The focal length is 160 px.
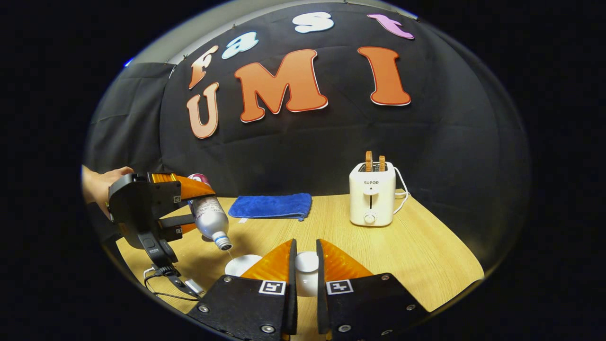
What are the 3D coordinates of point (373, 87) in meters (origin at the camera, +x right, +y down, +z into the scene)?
(0.239, -0.337, 0.388)

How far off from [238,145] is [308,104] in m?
0.35

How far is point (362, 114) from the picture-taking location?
44.3 centimetres

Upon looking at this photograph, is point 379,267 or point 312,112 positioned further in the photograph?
point 312,112

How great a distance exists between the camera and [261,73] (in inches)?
17.68

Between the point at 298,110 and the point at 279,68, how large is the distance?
0.22m

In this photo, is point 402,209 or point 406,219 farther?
point 402,209

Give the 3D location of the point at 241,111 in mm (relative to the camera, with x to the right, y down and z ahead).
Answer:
(-258, -300, 534)

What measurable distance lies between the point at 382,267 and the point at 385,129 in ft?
1.52

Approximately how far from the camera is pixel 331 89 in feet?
1.41

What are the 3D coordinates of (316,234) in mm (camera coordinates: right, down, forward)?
(35, 178, 368)

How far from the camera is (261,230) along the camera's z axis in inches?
16.34

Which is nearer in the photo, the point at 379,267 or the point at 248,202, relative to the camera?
the point at 379,267

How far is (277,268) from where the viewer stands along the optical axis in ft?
0.29

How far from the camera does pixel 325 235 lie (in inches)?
14.06

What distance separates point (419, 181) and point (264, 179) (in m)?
0.65

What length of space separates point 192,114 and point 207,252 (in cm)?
76.7

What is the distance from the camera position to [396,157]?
467mm

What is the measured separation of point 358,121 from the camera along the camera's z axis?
0.46 meters

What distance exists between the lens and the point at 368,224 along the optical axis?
34.1 centimetres

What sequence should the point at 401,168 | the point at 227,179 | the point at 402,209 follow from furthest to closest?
the point at 227,179, the point at 401,168, the point at 402,209

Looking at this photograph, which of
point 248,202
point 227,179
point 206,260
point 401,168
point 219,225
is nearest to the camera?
point 219,225

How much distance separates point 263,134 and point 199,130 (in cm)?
40.7
